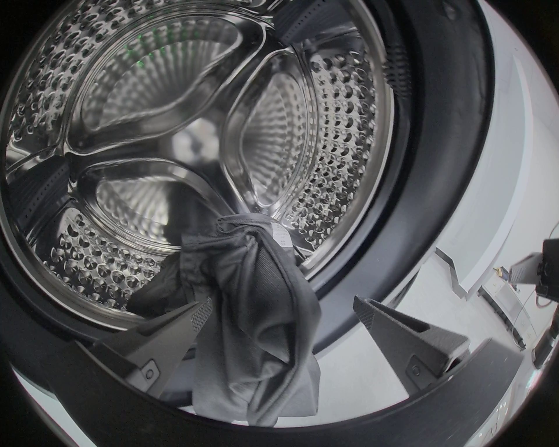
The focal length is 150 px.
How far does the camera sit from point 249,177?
0.303 metres

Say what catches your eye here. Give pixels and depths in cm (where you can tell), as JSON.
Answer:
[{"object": "black door seal", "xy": [431, 174]}, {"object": "garment", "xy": [256, 326]}, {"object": "steel drum", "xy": [174, 116], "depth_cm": 16.8}]

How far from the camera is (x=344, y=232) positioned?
0.550ft

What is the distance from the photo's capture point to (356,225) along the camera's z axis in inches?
6.05

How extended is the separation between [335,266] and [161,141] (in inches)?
11.90

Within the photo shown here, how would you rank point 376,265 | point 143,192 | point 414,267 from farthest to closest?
point 143,192, point 376,265, point 414,267

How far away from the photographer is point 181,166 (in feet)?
0.711

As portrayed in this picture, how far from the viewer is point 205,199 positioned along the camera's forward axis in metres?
0.275

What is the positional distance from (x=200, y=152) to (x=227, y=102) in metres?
0.092

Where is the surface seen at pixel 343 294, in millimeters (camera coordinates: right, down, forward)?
(67, 75, 141)

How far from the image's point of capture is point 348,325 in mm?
120

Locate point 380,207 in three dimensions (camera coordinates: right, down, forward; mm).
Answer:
(100, -15, 131)

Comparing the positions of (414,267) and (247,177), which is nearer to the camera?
(414,267)

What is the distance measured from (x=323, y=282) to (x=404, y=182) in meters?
0.131

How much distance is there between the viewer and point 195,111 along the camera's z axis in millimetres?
178

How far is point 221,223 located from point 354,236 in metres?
0.154

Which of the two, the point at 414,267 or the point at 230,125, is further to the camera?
the point at 230,125

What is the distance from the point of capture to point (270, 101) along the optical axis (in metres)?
0.242
